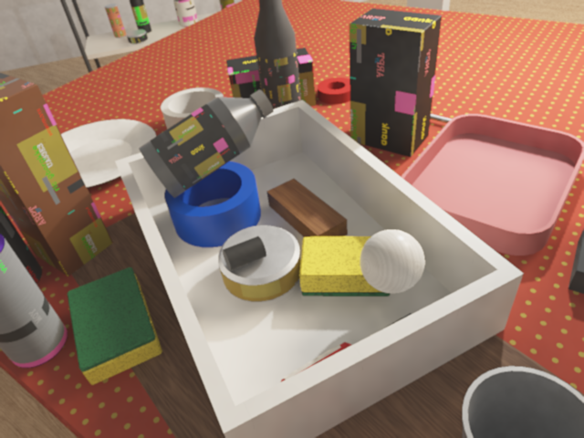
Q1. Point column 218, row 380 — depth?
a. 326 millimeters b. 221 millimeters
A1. a

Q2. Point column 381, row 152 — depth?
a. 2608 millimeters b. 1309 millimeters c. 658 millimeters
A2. c

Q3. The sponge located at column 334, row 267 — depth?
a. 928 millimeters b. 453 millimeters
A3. b

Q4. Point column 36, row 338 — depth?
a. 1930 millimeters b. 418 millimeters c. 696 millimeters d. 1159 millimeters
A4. b

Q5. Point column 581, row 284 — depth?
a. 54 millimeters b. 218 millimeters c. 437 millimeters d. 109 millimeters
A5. c

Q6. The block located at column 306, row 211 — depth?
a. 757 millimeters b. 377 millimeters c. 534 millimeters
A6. c

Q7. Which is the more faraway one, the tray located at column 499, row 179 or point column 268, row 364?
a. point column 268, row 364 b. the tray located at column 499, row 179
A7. b

